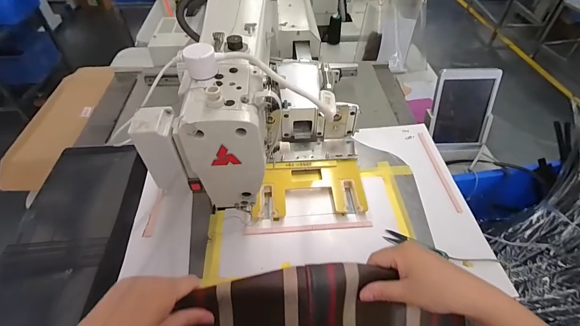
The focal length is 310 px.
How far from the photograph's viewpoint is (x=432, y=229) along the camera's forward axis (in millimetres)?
542

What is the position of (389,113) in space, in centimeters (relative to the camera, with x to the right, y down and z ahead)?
(25.0, -12.6, 76.0)

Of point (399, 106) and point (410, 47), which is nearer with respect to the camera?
point (399, 106)

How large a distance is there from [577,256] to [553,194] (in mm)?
142

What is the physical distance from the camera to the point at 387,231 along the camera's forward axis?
539mm

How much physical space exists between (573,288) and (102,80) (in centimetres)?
121.8

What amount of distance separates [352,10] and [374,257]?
128.0 cm

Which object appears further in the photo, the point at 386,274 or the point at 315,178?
the point at 315,178

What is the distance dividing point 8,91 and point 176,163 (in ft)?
6.619

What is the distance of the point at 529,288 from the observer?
0.641 m

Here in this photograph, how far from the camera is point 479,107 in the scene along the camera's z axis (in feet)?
2.401

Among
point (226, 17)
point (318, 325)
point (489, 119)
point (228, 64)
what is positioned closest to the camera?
point (318, 325)

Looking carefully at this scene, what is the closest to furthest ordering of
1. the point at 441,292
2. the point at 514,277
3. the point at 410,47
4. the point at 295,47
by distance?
the point at 441,292 < the point at 514,277 < the point at 295,47 < the point at 410,47

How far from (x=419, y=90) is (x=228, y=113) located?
847 mm

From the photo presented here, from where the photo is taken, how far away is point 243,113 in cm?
37.4

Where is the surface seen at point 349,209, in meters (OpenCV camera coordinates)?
(0.110, 0.086, 0.567)

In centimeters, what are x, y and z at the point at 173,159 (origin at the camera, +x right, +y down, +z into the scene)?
(-15.1, -0.5, 40.6)

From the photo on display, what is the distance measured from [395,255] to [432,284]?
0.048 meters

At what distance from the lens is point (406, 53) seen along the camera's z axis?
42.15 inches

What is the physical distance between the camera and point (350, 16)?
1353 mm

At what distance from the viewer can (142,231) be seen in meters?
0.546

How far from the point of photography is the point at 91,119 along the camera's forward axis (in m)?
0.769

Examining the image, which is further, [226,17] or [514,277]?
[514,277]
